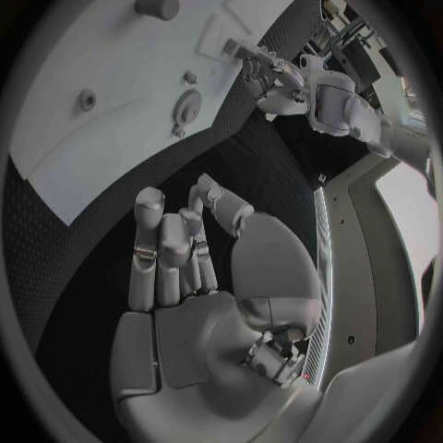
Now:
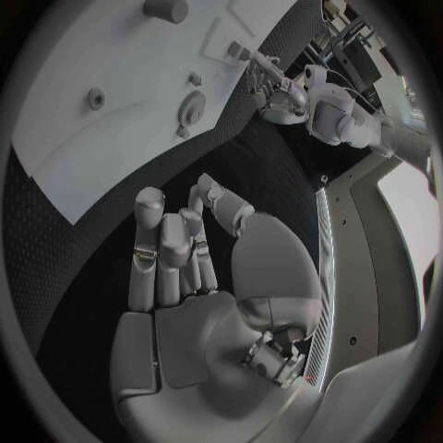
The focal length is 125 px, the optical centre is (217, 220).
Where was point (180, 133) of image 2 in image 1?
[176, 132]
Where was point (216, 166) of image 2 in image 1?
[214, 165]
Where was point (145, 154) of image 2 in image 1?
[140, 154]
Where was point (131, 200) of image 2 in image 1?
[129, 201]
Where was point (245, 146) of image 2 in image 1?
[244, 145]
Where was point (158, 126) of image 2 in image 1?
[152, 126]
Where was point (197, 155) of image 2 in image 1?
[194, 154]
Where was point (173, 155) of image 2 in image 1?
[169, 154]
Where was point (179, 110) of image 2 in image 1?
[174, 109]
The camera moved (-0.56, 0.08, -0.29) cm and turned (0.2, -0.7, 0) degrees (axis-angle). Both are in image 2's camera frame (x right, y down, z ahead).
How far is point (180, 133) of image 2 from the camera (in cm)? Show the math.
Same point in image 1: (176, 132)
Lens distortion: too large to triangulate
Depth by eye ≈ 21.1 cm
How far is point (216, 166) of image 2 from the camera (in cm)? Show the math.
Same point in image 1: (214, 165)
Lens distortion: too large to triangulate
Depth by eye ≈ 93.1 cm
